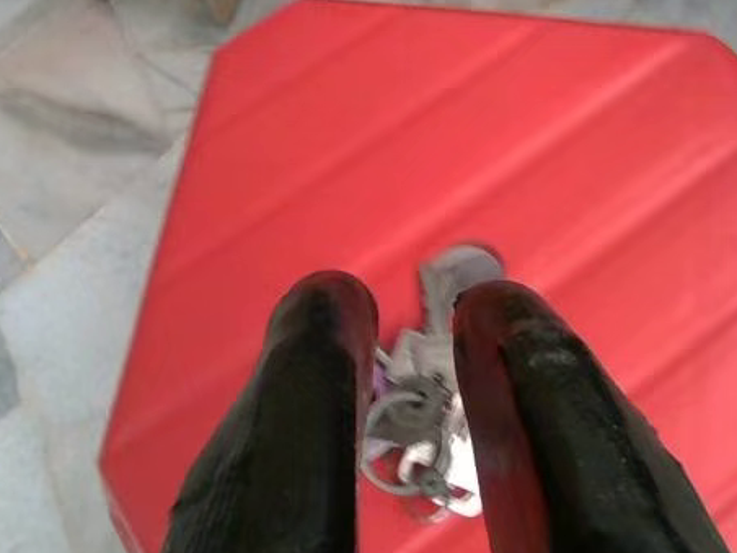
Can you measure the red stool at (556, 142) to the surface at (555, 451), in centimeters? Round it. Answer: About 23 centimeters apart.
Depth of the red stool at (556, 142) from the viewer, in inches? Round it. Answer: 11 inches or so.
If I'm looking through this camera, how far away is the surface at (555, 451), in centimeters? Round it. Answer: Around 6 centimeters.
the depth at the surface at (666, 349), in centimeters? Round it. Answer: 24 centimeters, roughly.
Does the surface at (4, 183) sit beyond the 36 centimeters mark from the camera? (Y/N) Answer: Y
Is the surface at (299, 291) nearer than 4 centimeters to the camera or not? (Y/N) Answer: N
